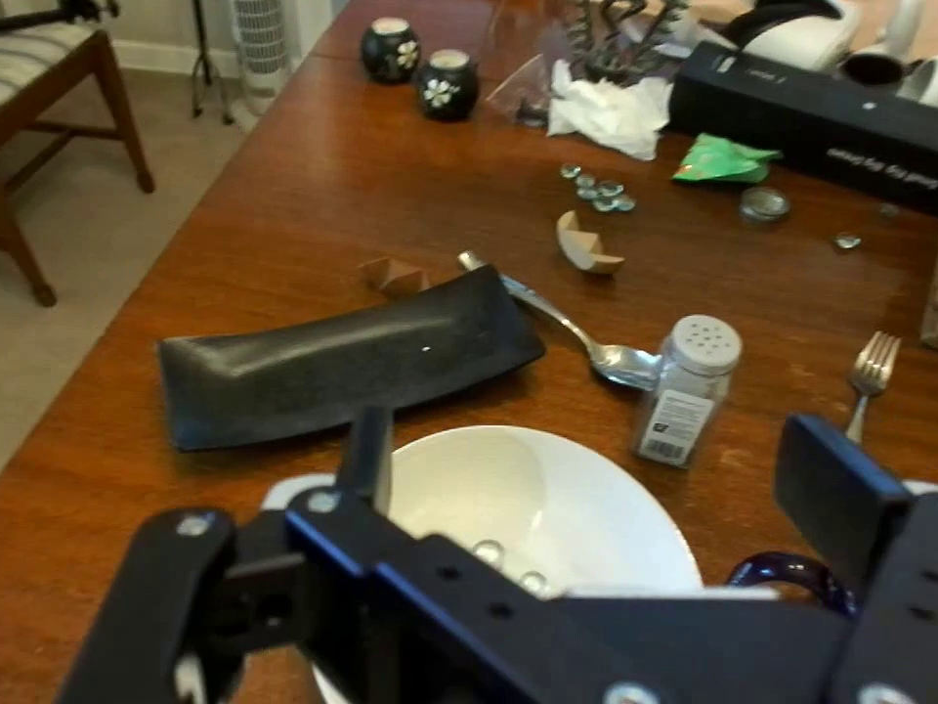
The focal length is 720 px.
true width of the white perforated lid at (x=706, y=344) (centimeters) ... 4.1
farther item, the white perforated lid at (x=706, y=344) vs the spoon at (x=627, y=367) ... spoon
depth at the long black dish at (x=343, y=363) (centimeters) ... 50.9
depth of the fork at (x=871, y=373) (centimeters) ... 54.8
